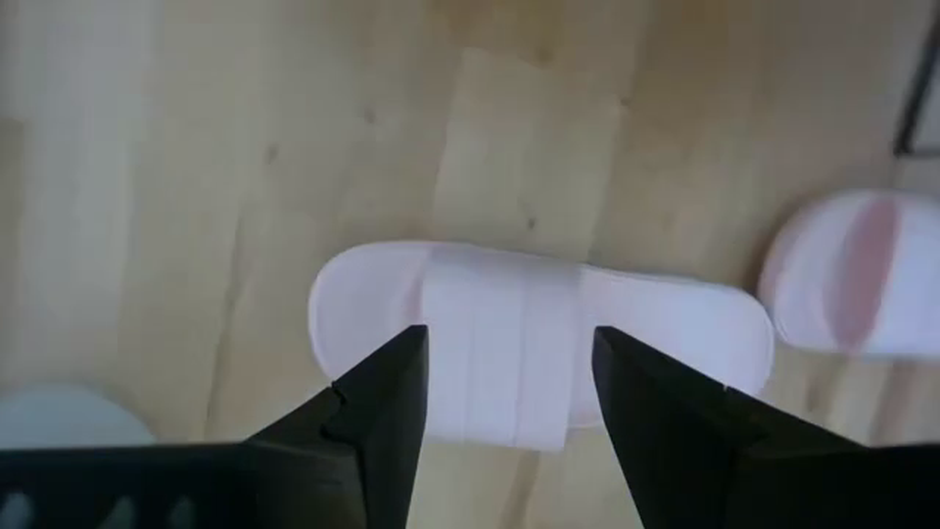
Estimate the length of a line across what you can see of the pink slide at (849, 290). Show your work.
Actual size ≈ 9.1 cm
Edge pixels: (849, 191), (849, 351)
Apparent size = 351 - 191 = 160 px
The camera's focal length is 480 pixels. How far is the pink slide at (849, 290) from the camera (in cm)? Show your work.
Distance = focal length · actual size / apparent size = 480 · 9.1 / 160 = 27.3 cm
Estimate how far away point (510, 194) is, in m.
0.251
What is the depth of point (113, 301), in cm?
22.6
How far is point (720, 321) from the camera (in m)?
0.247
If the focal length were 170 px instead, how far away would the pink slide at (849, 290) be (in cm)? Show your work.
Distance = focal length · actual size / apparent size = 170 · 9.1 / 160 = 9.7 cm
